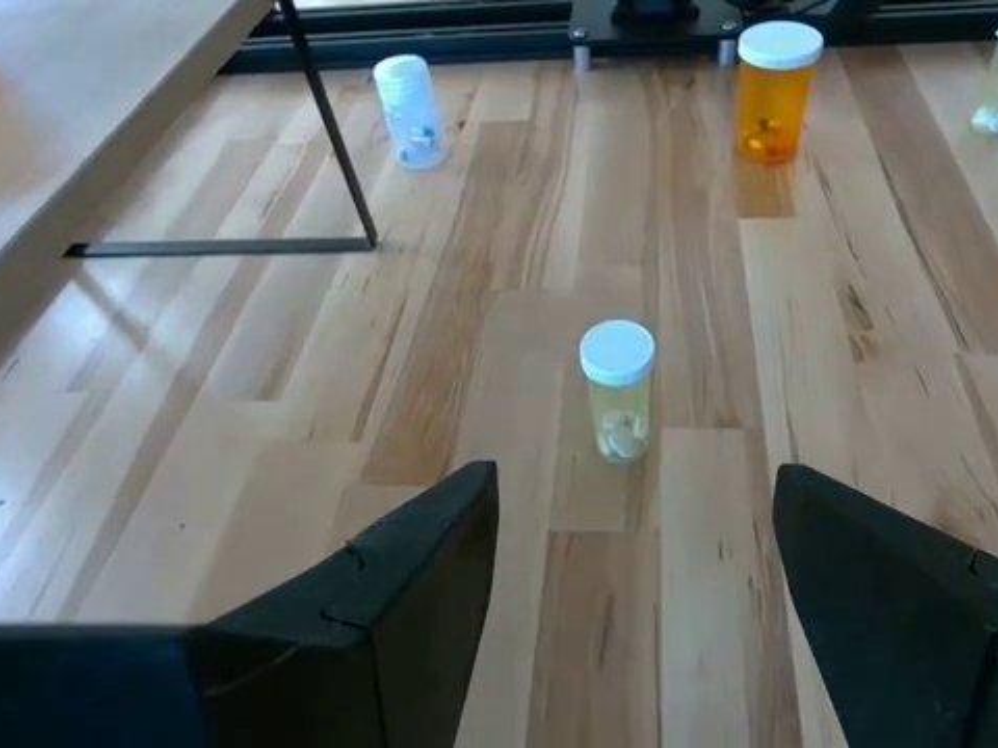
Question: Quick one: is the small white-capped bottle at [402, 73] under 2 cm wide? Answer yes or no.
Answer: No.

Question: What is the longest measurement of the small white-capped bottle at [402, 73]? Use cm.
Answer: 6.6 cm.

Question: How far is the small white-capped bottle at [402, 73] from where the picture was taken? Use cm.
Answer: 39.7 cm.

